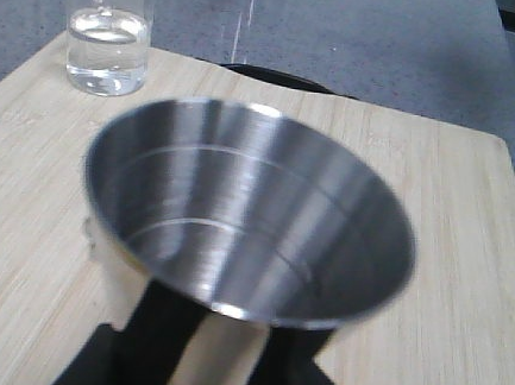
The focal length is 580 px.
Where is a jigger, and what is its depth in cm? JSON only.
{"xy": [244, 232], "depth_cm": 11.1}
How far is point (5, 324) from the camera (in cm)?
20.0
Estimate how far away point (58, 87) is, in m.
0.324
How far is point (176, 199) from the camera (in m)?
0.111
